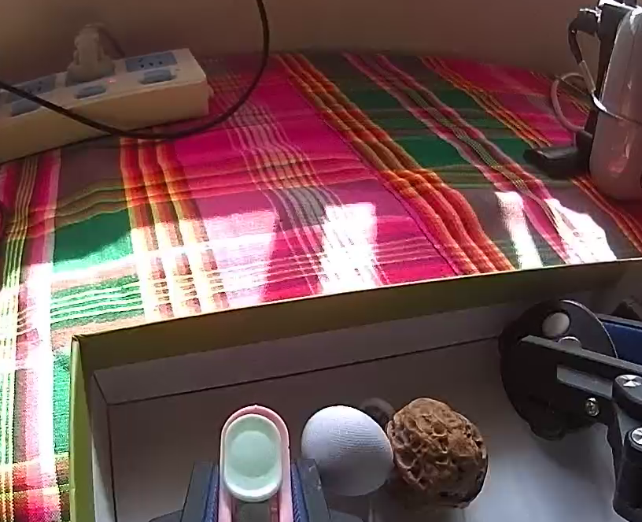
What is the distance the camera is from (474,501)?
0.418 ft

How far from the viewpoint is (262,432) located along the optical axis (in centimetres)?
11.1

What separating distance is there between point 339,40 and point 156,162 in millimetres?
253

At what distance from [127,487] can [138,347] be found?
0.04 meters

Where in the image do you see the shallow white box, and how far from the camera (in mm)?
(410, 321), 151 mm

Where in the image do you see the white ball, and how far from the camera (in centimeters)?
(347, 447), 11.4 centimeters

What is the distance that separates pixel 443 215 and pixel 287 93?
0.16 m

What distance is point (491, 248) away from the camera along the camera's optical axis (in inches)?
8.69

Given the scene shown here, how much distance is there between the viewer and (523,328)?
0.522 ft

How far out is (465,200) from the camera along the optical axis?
0.24 metres

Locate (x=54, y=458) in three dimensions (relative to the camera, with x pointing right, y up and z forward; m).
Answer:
(-0.080, -0.058, 0.121)

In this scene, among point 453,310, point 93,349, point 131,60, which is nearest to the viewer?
point 93,349

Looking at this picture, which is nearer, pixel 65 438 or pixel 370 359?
pixel 65 438

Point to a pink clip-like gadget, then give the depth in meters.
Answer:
(254, 510), 0.098 meters

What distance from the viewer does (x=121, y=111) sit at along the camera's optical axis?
0.861 feet

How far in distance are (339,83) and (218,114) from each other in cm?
10.8

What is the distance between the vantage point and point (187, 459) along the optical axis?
4.98 inches

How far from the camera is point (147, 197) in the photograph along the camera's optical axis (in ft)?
0.72

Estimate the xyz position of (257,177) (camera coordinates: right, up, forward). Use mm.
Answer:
(-31, 42, 239)

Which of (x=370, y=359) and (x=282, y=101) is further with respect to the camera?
(x=282, y=101)
